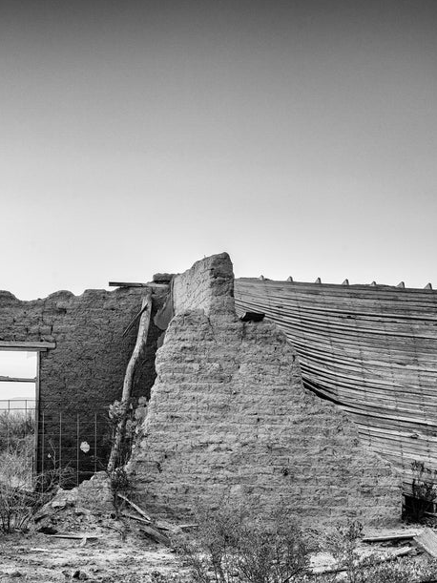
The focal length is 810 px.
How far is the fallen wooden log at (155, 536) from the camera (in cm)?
727.0
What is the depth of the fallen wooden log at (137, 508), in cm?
766.8
